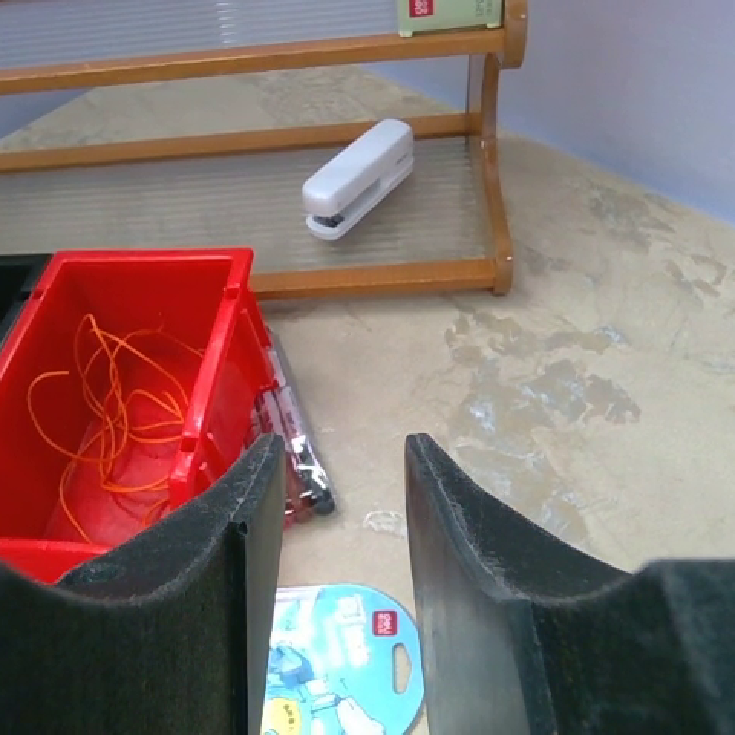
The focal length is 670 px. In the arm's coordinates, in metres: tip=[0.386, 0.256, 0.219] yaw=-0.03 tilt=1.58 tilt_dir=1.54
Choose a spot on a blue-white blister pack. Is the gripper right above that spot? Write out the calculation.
Blue-white blister pack: at (340, 628)
Going straight down, the gripper lands at: (394, 689)
Error right in the image ~ -0.025 m
Error up in the image ~ 0.029 m
Image right, in the arm's axes = (cos(yaw), sin(yaw)) = (cos(-0.03), sin(-0.03)) = (1.000, -0.030)
Image up, in the arm's axes = (-sin(yaw), cos(yaw)) = (0.030, 1.000)
Move = error right * image right + error up * image up = -0.025 * (1.000, -0.030) + 0.029 * (0.030, 1.000) = (-0.024, 0.030) m
New position = tip + move = (0.386, 0.256) + (-0.024, 0.030) = (0.362, 0.286) m
Distance to move = sqrt((-0.024)**2 + 0.030**2) = 0.038 m
Lined up (within 0.02 m)? 0.038 >= 0.02, so no
